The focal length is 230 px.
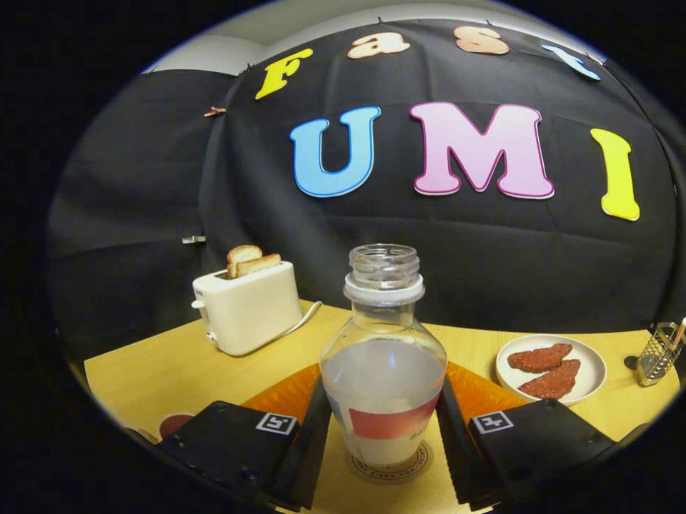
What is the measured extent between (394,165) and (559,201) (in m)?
0.415

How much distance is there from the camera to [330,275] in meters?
0.674

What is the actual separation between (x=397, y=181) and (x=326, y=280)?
1.220ft

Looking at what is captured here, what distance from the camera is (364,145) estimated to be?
562 mm

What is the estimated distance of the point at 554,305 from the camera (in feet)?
1.234

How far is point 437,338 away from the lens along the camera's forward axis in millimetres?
397

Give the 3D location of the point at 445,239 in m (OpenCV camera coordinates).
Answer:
(0.233, -0.048, 0.499)

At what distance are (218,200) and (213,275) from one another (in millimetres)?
669

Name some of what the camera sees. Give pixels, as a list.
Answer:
- coaster (393, 472)

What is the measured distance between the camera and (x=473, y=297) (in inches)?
18.99

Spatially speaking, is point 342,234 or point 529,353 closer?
point 529,353

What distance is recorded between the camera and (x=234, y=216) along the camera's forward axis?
877 millimetres

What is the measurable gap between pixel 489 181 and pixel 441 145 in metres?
0.153

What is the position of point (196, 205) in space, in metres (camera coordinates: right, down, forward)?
(-0.725, -0.288, 0.951)

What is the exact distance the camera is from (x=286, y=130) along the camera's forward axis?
0.691 metres

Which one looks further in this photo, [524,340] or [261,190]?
[261,190]

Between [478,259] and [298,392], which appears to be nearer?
[298,392]

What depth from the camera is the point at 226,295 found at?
1.191 feet
